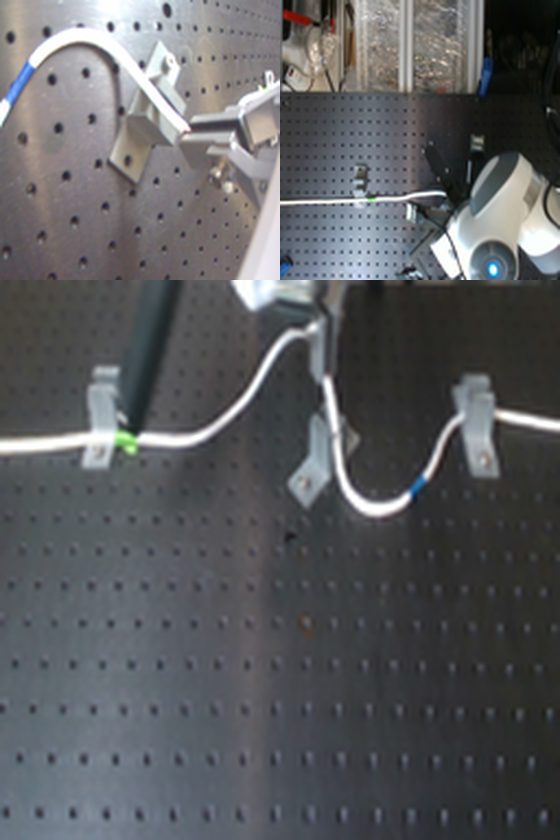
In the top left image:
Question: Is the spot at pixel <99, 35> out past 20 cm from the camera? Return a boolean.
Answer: false

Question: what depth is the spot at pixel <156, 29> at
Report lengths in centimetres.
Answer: 19.9

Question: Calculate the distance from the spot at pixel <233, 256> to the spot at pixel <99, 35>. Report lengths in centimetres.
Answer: 26.0

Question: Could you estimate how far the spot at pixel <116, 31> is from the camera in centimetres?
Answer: 16.8

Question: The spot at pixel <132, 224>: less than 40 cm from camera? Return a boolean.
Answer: true

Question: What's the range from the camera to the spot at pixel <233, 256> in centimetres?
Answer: 27.7

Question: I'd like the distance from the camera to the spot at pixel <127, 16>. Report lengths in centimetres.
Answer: 17.3

